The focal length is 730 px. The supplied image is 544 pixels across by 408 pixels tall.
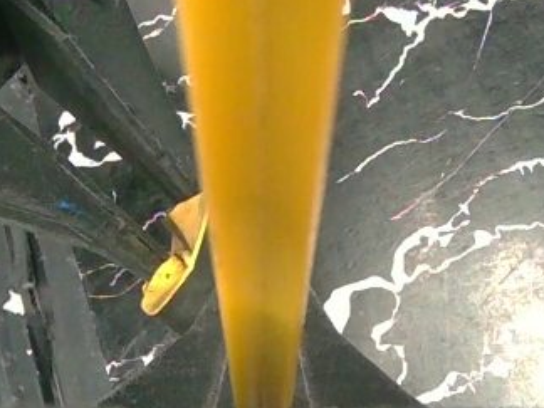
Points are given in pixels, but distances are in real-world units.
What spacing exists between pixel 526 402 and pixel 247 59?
10.95 inches

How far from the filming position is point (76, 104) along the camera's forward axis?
17.5cm

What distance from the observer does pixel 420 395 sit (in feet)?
0.99

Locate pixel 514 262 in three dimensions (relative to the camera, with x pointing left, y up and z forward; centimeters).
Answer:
(-10.1, -2.4, 30.5)

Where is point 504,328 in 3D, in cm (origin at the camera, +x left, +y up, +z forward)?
(-9.5, -5.1, 30.0)

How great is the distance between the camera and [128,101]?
0.16 m

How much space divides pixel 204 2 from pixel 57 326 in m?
0.33

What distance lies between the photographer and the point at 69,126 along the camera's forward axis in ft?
1.22

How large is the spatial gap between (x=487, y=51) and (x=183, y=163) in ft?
0.67

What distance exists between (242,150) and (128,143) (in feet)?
0.40

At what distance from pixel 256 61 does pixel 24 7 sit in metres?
0.11

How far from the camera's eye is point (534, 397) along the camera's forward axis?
0.953ft

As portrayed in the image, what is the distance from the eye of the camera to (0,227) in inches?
14.55

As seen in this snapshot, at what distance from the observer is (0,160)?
0.484ft

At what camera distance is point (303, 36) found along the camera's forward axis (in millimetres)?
46

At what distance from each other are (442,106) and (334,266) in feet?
0.29

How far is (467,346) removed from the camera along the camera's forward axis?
0.30 m

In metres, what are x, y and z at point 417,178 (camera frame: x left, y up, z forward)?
(-0.065, 0.011, 0.324)
